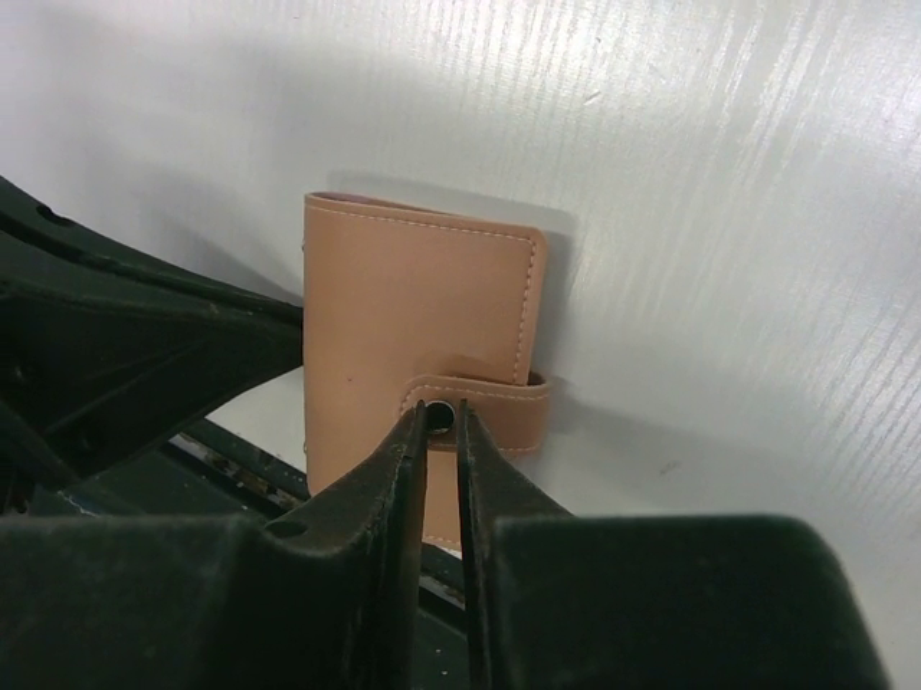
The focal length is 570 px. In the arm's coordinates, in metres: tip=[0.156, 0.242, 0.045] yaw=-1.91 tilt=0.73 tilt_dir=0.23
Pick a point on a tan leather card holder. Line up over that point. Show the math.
Tan leather card holder: at (423, 298)
Where the gripper would land: (463, 405)
Error right in the picture ≈ -0.012 m
Error up in the picture ≈ 0.030 m
Picture right, in the arm's axes = (cos(yaw), sin(yaw)) = (cos(-1.91), sin(-1.91)) = (-0.333, -0.943)
Picture up, in the arm's axes = (-sin(yaw), cos(yaw)) = (0.943, -0.333)
Move = error right · picture right + error up · picture up = -0.012 · (-0.333, -0.943) + 0.030 · (0.943, -0.333) = (0.032, 0.001) m
Target = tip + move = (0.156, 0.242) + (0.032, 0.001) = (0.188, 0.243) m
Length of the move = √(0.032² + 0.001²) = 0.032 m
Lined up before the move (within 0.02 m)? 0.032 ≥ 0.02, so no
